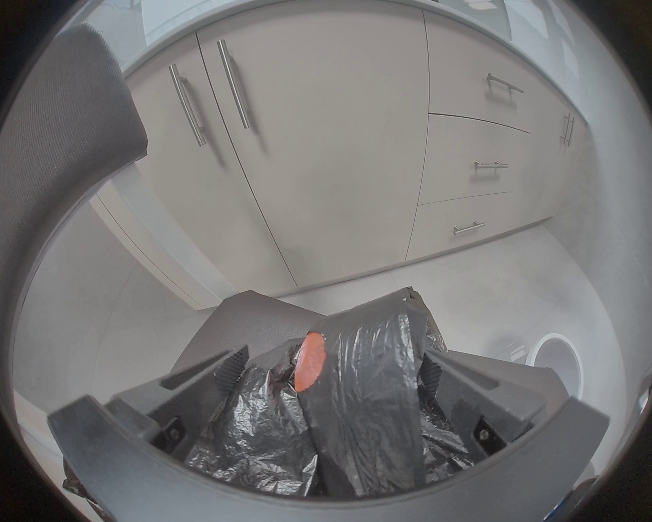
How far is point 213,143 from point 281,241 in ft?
0.851

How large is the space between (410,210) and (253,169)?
0.384 m

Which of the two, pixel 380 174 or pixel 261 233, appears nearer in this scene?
pixel 380 174

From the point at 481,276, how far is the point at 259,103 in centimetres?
91.9

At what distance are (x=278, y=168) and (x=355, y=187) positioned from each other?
163 millimetres

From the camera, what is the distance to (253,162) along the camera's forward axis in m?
0.282

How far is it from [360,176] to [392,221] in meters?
0.165

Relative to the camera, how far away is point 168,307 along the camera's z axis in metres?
0.560

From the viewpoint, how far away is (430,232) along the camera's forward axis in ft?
1.646

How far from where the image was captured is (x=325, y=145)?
286mm

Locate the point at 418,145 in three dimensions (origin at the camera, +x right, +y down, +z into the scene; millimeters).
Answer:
(194, -243, 302)

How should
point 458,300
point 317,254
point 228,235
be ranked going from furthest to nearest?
1. point 458,300
2. point 317,254
3. point 228,235

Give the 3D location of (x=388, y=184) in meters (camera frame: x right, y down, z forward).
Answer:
(0.140, -0.172, 0.363)

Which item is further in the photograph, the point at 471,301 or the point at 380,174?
the point at 471,301

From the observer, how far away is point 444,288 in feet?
1.978

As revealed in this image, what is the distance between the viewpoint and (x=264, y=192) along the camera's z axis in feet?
1.079

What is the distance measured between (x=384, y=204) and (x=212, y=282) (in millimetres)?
386

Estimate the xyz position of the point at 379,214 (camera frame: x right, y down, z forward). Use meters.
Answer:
(0.132, -0.116, 0.421)

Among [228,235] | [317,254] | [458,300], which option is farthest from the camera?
[458,300]

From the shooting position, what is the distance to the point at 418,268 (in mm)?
686

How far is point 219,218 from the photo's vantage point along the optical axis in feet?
1.133

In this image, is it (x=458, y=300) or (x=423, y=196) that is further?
(x=458, y=300)

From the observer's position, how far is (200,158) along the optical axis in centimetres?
24.8
